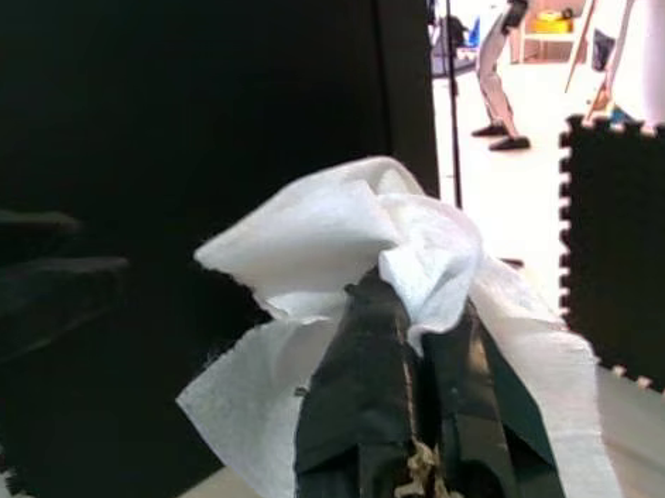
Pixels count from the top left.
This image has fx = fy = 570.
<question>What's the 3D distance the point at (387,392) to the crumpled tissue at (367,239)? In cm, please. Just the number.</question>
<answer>3.7</answer>
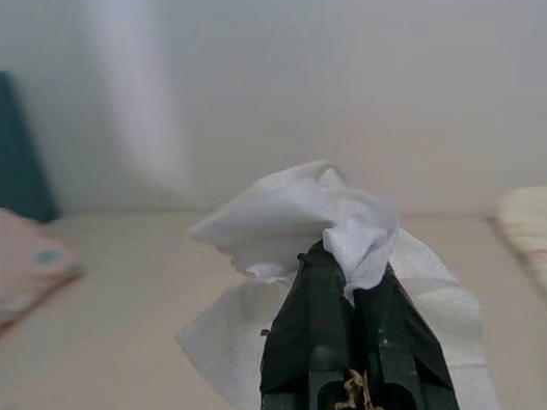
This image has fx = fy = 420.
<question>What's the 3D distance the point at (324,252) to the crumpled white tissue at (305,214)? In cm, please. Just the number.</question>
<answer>1.7</answer>
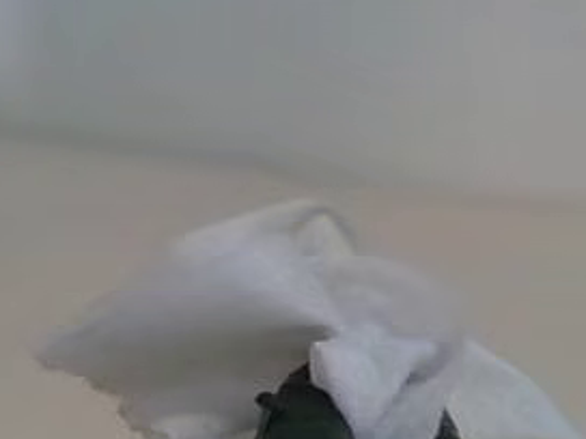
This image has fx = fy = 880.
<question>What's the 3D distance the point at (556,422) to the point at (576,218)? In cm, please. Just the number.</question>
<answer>77.7</answer>
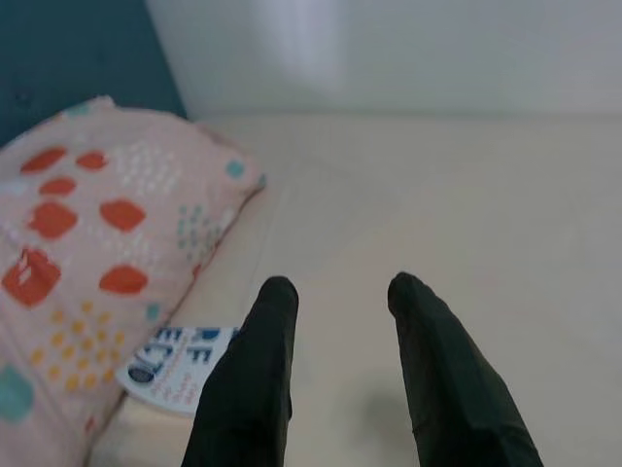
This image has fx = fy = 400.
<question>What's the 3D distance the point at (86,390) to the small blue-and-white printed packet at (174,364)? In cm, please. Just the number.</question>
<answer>10.5</answer>
